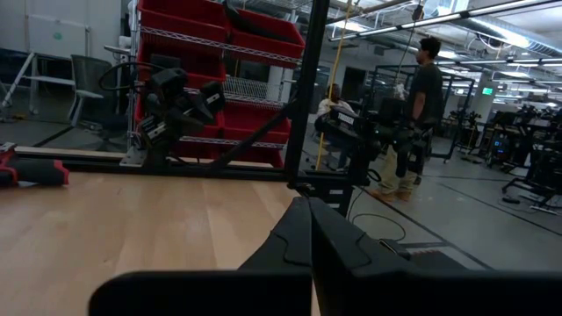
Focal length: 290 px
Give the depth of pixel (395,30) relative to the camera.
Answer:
Looking through the camera, pixel (395,30) is about 5.238 m away.
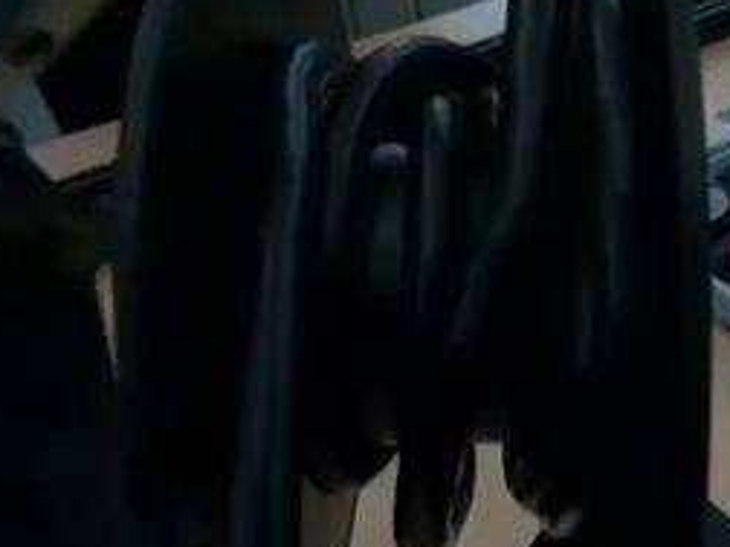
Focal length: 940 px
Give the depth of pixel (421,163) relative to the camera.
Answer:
Looking through the camera, pixel (421,163) is about 0.090 m away.
